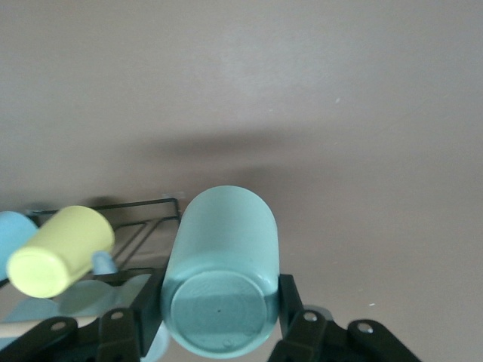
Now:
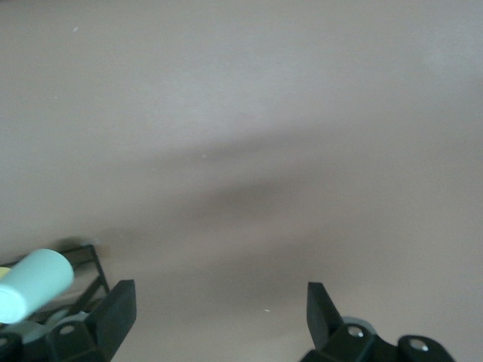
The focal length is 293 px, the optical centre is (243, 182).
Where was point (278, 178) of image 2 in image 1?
[423, 138]
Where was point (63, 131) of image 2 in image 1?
[161, 43]
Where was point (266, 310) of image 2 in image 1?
[370, 302]
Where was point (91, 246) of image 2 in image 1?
[174, 200]
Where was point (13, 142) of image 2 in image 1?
[95, 51]
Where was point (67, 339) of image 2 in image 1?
on the gripper
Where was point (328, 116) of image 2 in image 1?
out of view
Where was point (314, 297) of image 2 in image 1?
on the gripper
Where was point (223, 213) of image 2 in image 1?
[343, 175]
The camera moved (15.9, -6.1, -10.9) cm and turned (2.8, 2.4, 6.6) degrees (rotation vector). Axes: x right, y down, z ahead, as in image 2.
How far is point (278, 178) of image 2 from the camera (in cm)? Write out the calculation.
Match in image 1: (423, 138)
Lens distortion: small
Corrected for the turn = (423, 138) rotated by (-2.8, -2.4, -6.6) degrees = (400, 134)
Shift in x = 400 - 278 = 122 px
Pixels from centre = 400 - 243 = 157 px
Depth = (focal length * move right - pixels from centre * move ahead) / shift = (293 * 15.9 - 157 * (-10.9)) / 122 = (4658.7 - (-1711.3)) / 122 = 6370 / 122 = 52.2 cm
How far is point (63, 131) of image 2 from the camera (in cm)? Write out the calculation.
Match in image 1: (161, 43)
Lens distortion: small
Corrected for the turn = (161, 43) rotated by (-2.8, -2.4, -6.6) degrees = (135, 69)
Shift in x = 135 - 63 = 72 px
Pixels from centre = 135 - 243 = -108 px
Depth = (focal length * move right - pixels from centre * move ahead) / shift = (293 * 15.9 - (-108) * (-10.9)) / 72 = (4658.7 - 1177.2) / 72 = 3481.5 / 72 = 48.4 cm
